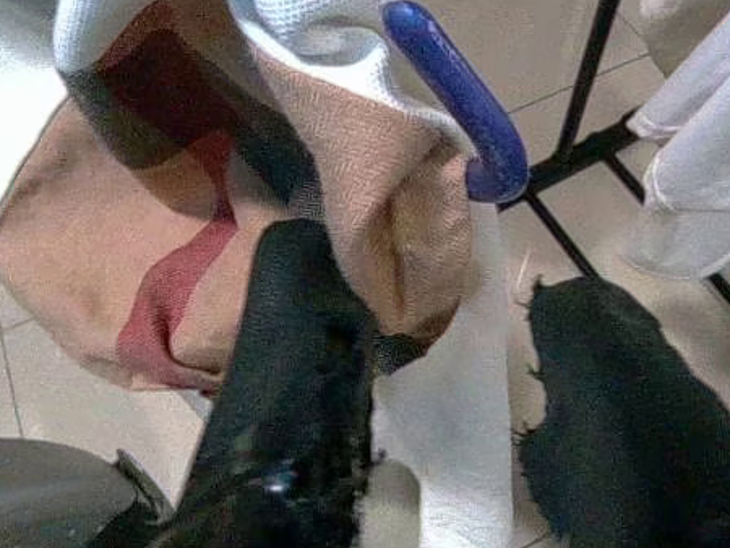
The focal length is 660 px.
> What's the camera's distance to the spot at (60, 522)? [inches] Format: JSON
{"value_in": 18}
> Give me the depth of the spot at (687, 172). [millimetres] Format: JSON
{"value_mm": 369}
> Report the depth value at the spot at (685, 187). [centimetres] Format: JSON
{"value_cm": 38}
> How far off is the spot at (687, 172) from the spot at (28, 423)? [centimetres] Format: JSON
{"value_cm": 86}
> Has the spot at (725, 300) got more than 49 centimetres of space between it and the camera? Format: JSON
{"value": true}
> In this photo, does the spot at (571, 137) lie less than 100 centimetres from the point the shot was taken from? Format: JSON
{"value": true}
